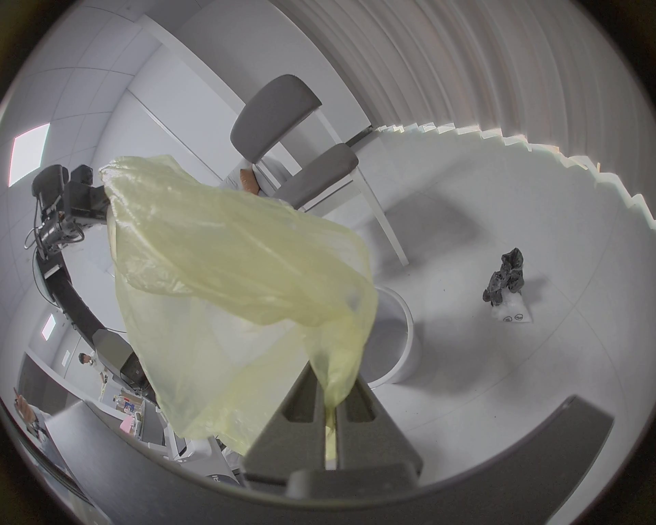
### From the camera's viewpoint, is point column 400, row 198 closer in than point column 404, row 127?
Yes.

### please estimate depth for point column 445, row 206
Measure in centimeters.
Approx. 67.8 centimeters.

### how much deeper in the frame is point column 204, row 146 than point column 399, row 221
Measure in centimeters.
Approx. 89.9 centimeters.

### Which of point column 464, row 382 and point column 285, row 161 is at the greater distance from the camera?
Point column 285, row 161.

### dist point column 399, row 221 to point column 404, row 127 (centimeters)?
Approx. 144.0 centimeters.

